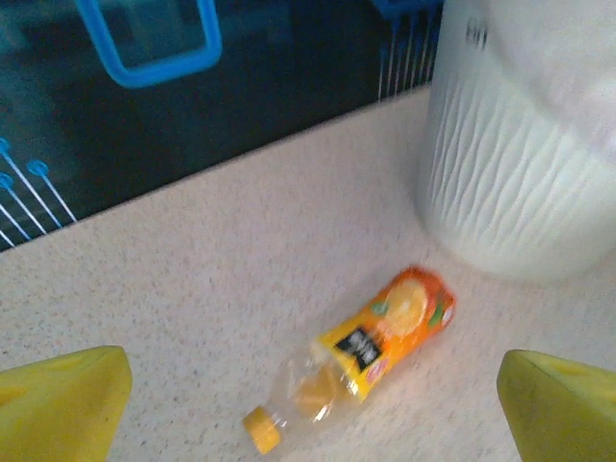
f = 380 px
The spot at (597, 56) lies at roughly 20.8 cm from the camera.
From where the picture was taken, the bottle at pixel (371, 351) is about 29.4 cm away.
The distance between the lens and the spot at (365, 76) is 59.4 cm.
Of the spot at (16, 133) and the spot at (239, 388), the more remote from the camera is the spot at (16, 133).
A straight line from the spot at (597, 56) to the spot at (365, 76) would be 41.9 cm long.
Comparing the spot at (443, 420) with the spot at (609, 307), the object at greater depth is the spot at (609, 307).
